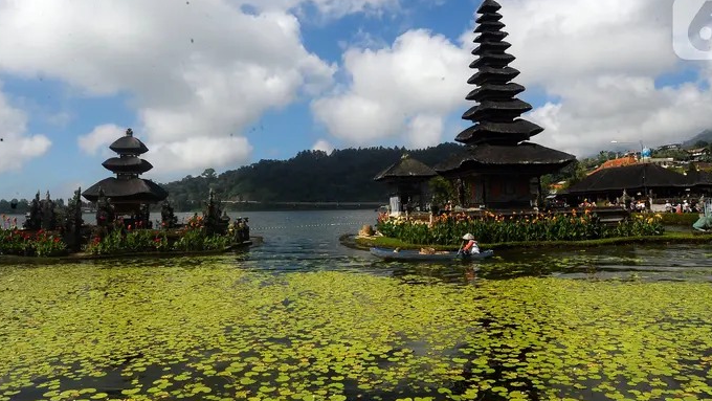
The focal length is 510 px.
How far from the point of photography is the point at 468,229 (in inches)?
1077

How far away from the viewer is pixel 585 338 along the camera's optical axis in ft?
30.5

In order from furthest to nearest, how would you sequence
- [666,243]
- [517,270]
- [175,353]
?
[666,243] → [517,270] → [175,353]

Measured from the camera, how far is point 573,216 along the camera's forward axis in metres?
30.5

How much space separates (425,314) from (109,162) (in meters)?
39.3

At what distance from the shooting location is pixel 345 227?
75799mm

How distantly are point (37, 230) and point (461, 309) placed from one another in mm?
29840

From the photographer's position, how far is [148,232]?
1184 inches

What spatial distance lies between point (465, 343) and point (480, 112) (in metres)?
31.7

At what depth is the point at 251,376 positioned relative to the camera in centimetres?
768

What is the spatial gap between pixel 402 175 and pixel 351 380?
3529cm

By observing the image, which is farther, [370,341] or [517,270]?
[517,270]

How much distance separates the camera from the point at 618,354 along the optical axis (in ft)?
27.3

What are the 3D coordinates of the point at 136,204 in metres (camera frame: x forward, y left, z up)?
(43.13, 18.56, -0.37)

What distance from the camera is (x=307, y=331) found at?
10412 millimetres

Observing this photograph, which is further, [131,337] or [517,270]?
[517,270]

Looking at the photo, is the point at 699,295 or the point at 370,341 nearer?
the point at 370,341

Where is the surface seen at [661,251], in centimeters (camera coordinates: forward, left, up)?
(2437, -1448, -244)

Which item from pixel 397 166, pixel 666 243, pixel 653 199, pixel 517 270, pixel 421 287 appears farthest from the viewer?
pixel 653 199

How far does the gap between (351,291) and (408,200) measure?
28836mm

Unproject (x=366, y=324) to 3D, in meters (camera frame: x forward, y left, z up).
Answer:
(10.89, -0.23, -2.63)

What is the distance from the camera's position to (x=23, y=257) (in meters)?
28.0

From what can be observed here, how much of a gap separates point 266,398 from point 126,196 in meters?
39.9
